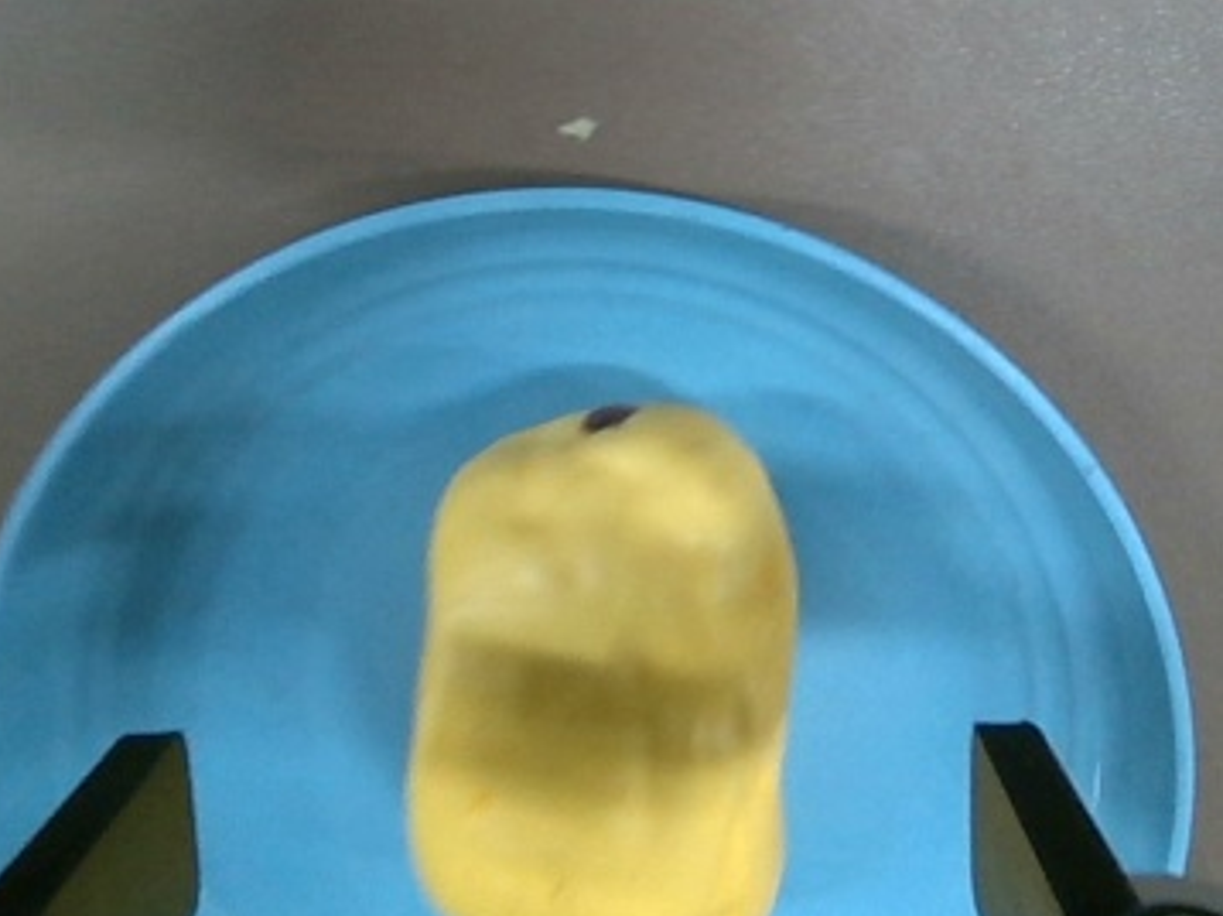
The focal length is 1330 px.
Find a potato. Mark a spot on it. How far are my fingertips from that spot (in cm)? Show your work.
Where the fingertips would meet: pixel (584, 756), depth ≈ 16.4 cm
Potato: pixel (606, 698), depth ≈ 19.0 cm
Forward = object depth − fingertip depth = 19.0 − 16.4 = 2.6 cm
Right of the fingertips ≈ 0.1 cm
Down from the fingertips ≈ 0.1 cm
Total distance = √(forward² + right² + down²) = √(2.6² + 0.1² + 0.1²) = 2.6 cm
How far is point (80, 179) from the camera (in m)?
0.220
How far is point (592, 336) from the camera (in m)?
0.217
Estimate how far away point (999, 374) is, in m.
0.205
